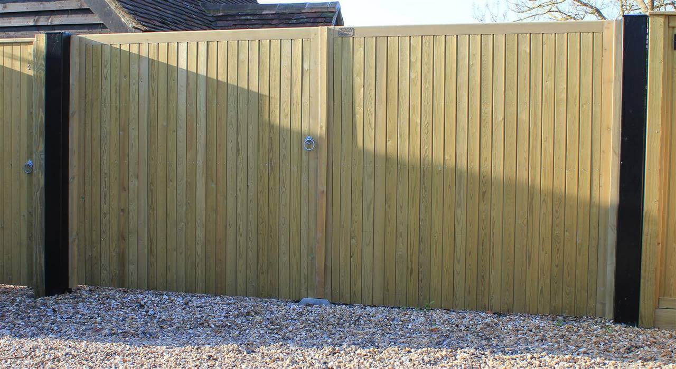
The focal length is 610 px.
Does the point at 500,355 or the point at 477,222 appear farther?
the point at 477,222

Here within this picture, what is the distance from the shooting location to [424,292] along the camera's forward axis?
412cm

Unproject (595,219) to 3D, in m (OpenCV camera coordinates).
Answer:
(1.65, 0.23, 3.89)

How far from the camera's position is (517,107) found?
3945 mm

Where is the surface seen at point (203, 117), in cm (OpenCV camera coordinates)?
(-96, -47, 434)

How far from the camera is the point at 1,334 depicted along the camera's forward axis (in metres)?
3.56

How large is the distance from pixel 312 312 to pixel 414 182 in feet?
3.61

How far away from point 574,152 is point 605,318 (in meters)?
1.09

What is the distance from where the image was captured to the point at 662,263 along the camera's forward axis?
3.83 m

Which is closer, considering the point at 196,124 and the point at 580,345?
the point at 580,345

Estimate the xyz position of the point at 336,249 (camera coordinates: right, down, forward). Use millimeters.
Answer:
(-13, 450, 4207)

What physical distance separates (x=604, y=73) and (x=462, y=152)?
1.00 meters

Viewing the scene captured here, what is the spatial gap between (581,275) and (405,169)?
4.38 feet

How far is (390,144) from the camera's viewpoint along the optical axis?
4.10 meters

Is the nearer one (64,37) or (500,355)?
(500,355)

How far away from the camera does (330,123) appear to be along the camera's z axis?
164 inches

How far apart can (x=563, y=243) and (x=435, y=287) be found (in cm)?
88

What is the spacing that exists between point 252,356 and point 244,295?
3.87 ft

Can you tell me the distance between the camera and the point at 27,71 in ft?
14.9

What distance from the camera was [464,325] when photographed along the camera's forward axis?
3.77 metres

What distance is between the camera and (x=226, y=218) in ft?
14.3
